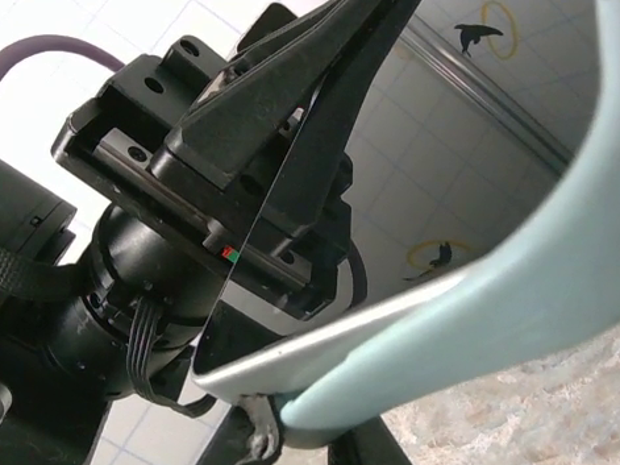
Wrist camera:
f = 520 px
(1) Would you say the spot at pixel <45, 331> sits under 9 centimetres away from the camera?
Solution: Nope.
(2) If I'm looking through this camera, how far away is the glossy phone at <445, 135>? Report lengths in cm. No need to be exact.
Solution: ~75 centimetres.
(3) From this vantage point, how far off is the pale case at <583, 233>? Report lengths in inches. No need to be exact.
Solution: ~2 inches.
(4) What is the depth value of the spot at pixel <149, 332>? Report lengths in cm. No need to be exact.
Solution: ~17 centimetres.
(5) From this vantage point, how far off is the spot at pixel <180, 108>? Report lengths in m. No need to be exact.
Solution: ~0.16 metres.
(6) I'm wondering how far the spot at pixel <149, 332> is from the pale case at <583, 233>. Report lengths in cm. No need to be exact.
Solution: ~15 centimetres.
